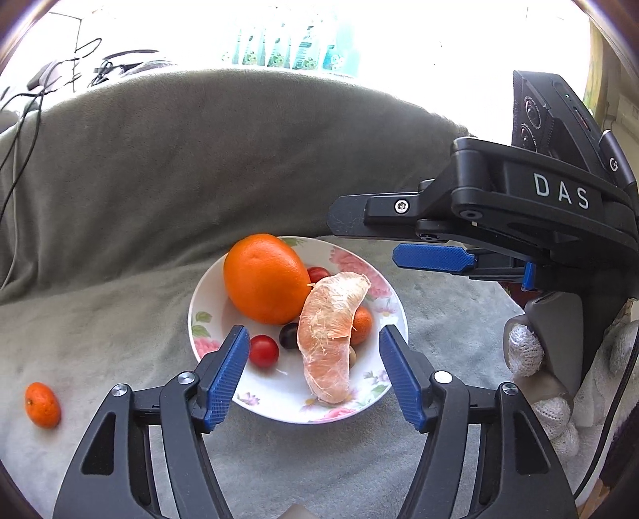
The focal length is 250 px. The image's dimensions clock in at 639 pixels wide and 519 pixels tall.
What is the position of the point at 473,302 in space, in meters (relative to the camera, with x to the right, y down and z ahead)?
(0.215, 0.051, 0.279)

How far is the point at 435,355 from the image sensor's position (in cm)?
21.4

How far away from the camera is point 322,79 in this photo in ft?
0.64

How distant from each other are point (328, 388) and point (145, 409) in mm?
115

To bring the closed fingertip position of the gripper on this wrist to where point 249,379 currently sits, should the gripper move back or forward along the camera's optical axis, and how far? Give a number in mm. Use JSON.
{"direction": "forward", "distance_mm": 25}

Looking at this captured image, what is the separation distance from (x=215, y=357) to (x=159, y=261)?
8.47 inches

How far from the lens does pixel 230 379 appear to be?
0.282 feet

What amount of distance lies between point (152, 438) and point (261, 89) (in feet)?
0.99

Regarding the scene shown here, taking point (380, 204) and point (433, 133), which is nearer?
point (380, 204)

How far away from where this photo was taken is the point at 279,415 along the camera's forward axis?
0.13 metres

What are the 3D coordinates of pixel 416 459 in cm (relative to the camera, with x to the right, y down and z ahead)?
(8.0, 15.2, 13.6)

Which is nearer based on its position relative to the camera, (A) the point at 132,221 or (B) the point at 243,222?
(A) the point at 132,221

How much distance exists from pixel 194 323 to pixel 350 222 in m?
0.14

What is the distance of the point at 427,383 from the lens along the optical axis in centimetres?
7.0

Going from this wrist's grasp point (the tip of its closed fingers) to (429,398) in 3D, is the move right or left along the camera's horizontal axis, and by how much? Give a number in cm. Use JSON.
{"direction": "right", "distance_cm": 3.9}

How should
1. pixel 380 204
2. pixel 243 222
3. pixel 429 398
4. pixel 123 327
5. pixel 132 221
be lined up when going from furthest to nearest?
pixel 243 222, pixel 132 221, pixel 123 327, pixel 380 204, pixel 429 398

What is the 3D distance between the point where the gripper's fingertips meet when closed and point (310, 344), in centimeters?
3.3

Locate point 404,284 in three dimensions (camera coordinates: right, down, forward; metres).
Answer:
(0.108, 0.022, 0.281)

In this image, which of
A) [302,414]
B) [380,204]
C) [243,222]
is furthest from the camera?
[243,222]

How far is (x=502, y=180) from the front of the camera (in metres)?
0.04

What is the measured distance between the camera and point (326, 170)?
0.882 ft

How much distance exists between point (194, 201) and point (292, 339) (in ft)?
0.55

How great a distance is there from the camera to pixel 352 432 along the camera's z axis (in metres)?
0.15

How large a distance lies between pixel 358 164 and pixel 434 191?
0.24 metres

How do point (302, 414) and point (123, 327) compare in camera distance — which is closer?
point (302, 414)

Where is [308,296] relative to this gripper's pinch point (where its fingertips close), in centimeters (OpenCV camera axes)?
(-0.5, -1.1, 6.1)

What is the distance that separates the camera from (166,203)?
8.34 inches
